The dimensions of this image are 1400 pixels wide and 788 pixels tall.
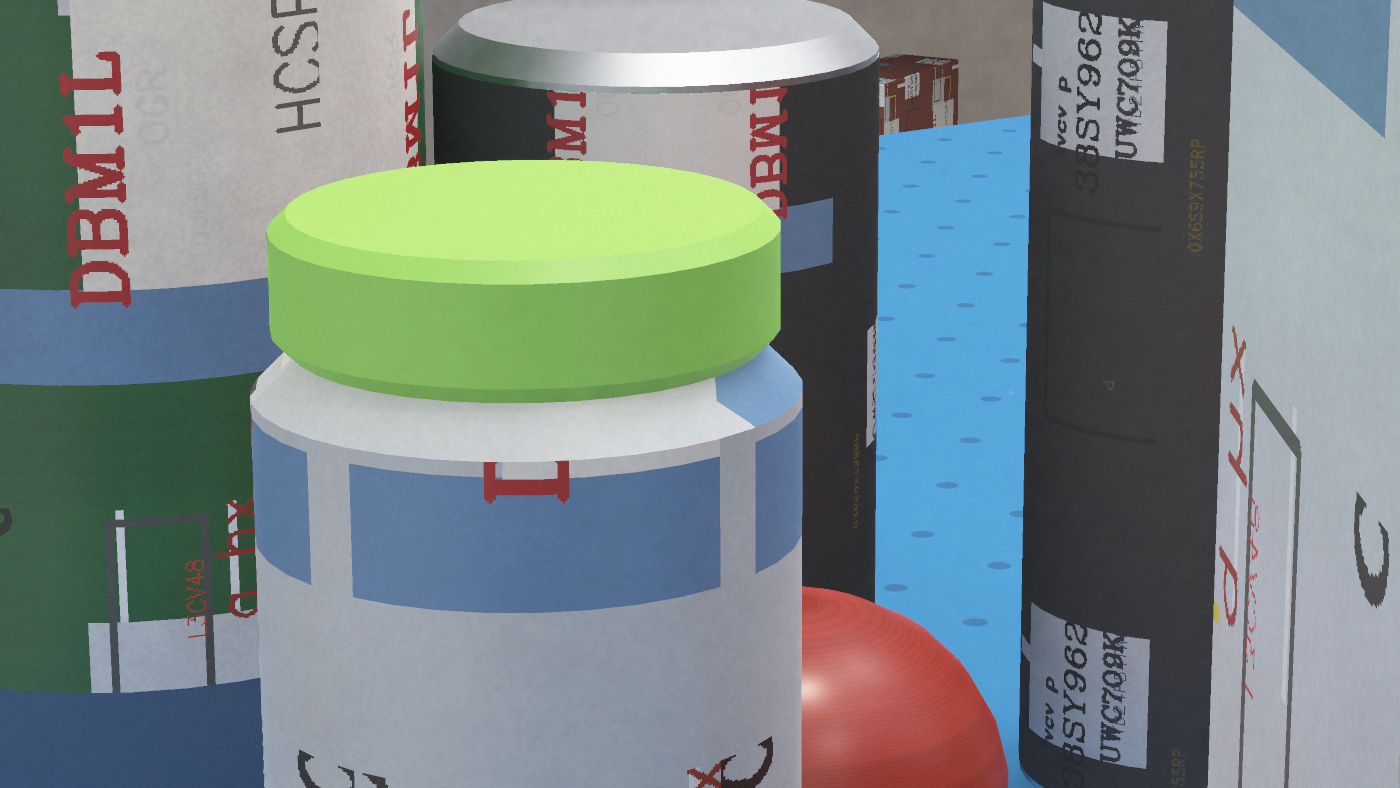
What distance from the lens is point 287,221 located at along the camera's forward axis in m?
0.397

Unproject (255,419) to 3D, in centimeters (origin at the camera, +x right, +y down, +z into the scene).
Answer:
(-4.8, 0.3, 40.0)

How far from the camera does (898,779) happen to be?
1.567 ft

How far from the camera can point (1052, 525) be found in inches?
22.01

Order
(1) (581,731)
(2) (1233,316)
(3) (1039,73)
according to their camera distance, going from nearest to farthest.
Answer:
(2) (1233,316)
(1) (581,731)
(3) (1039,73)

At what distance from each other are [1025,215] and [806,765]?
1.737ft

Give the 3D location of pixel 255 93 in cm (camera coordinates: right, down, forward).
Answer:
(-5.9, -4.0, 49.6)

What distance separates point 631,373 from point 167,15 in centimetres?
13.1

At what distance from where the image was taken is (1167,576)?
548 millimetres

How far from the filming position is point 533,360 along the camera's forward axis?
1.244 ft

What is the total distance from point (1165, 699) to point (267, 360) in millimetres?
145

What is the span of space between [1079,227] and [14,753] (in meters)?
0.169

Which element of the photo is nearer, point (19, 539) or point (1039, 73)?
point (19, 539)

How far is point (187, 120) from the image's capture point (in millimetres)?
492

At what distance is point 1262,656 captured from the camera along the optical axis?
0.915 feet

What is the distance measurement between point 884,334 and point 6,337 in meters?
0.393

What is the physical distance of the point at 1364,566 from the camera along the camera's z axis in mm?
243

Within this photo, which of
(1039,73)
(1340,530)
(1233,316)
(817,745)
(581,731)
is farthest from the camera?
(1039,73)

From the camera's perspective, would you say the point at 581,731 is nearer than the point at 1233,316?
No

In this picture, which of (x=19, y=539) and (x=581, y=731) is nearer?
(x=581, y=731)

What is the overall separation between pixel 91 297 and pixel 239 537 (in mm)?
40

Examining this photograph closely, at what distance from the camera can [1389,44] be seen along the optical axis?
0.767 ft

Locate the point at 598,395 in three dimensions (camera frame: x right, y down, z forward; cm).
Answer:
(-1.0, 0.0, 38.3)
